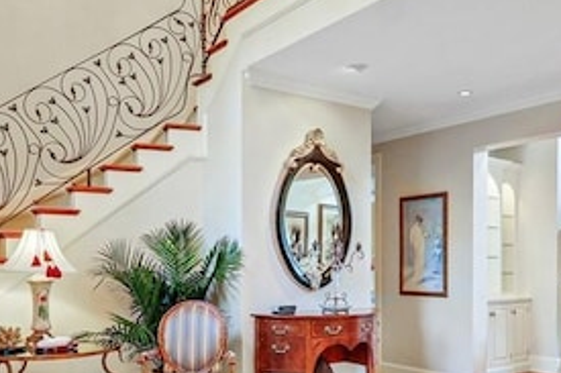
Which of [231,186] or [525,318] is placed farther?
[525,318]

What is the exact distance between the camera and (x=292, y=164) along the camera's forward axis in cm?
494

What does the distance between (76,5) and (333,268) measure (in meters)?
3.68

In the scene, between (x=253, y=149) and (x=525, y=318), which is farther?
(x=525, y=318)

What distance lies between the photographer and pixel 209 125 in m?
5.11

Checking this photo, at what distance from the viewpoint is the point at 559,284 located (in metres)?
7.08

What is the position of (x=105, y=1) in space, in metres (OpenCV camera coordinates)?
(-1.81, -1.85, 6.32)

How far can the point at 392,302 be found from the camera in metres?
6.48

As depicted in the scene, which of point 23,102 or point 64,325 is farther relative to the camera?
point 23,102

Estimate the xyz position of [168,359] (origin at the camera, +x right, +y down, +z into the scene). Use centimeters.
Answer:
(-78, 121, 388)

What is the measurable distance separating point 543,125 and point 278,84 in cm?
241

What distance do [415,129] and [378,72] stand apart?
6.26 feet

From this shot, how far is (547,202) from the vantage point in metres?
7.32

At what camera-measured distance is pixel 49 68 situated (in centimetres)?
587

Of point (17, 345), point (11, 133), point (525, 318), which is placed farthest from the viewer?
point (525, 318)

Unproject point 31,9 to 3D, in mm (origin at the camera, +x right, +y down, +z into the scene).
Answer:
(-2385, -1644, 5833)

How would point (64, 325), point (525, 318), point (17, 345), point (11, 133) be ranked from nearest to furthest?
1. point (17, 345)
2. point (64, 325)
3. point (11, 133)
4. point (525, 318)

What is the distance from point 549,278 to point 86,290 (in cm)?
550

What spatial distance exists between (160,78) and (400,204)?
2.94 metres

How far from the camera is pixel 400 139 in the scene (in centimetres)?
674

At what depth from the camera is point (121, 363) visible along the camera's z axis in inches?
182

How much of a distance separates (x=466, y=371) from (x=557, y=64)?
9.47ft

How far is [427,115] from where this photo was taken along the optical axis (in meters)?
6.12
